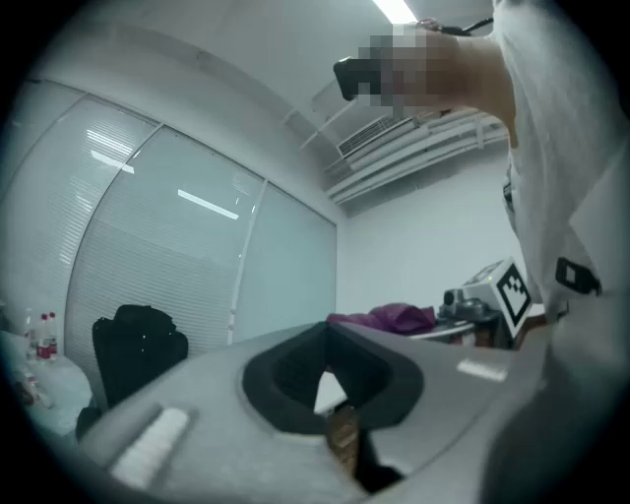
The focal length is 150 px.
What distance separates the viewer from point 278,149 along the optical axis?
62.41 inches

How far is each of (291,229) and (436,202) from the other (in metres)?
1.71

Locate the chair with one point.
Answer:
[137, 347]

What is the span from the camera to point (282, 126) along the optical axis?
1718mm

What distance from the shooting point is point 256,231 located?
1.22m

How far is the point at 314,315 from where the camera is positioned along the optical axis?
1445 mm

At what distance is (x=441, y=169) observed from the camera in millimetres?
1527

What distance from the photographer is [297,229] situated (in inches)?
61.51

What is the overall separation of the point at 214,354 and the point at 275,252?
129.5 centimetres

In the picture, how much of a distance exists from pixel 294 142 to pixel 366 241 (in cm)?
173.8

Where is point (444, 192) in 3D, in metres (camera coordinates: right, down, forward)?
(1.491, -0.693, 1.417)

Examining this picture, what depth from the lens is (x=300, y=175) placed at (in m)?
1.77

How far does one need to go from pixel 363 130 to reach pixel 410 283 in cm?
176.1

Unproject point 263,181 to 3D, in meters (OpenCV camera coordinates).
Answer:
(-0.571, -0.688, 1.364)

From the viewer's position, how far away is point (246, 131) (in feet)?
4.24

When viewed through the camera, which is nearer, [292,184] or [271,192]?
[271,192]

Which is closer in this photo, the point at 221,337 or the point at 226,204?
the point at 221,337

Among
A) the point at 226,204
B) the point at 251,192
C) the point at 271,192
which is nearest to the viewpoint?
the point at 226,204
